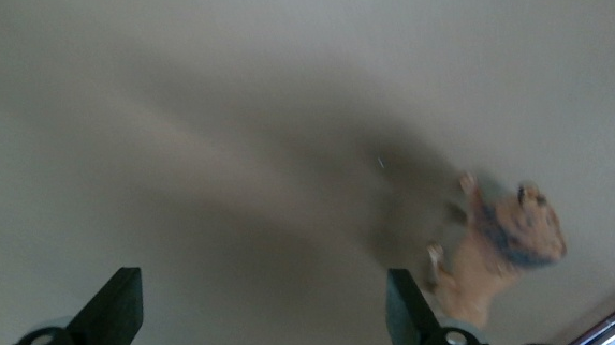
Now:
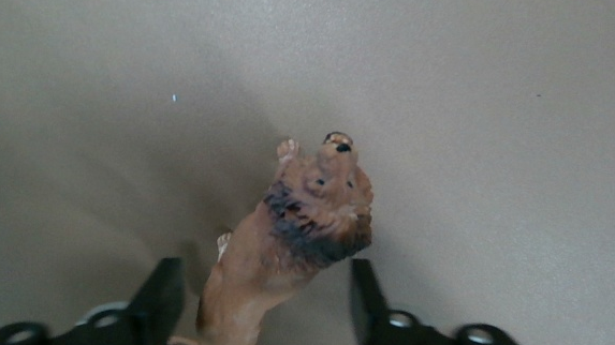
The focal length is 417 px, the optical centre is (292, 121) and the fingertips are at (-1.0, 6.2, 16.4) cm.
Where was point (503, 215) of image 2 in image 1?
out of view
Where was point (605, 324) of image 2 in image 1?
out of view
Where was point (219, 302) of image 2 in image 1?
[462, 299]
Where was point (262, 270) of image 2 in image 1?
[491, 278]
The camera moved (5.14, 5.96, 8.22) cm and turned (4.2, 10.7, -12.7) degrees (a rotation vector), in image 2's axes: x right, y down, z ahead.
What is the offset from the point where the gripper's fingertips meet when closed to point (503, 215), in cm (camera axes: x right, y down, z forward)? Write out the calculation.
Match in image 1: out of view, so can't triangulate
Estimated depth ≈ 19.5 cm
Right of the camera ≈ 10.0 cm
Down from the camera ≈ 4.5 cm
From the fingertips = (right, down, depth) - fingertips = (10.0, 4.5, 19.5) - (-1.0, 6.2, 16.4) = (11.0, -1.7, 3.1) cm
If I closed now, would that point be between the fingertips? no
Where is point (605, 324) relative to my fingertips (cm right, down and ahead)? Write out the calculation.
Match in image 1: out of view, so can't triangulate
Estimated depth ≈ 20.5 cm
Right of the camera ≈ 15.6 cm
Down from the camera ≈ 10.1 cm
From the fingertips = (right, down, depth) - fingertips = (15.6, 10.1, 20.5) - (-1.0, 6.2, 16.4) = (16.6, 3.9, 4.1) cm
If I closed now, would that point be between the fingertips? no
